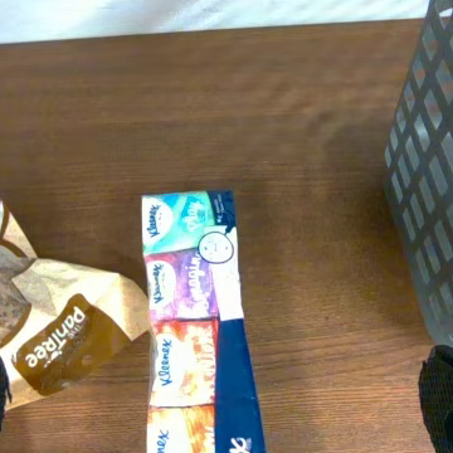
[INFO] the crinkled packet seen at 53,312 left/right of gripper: Left.
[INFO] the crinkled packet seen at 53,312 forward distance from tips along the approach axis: 0.169 m.
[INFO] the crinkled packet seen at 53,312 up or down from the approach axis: Down.
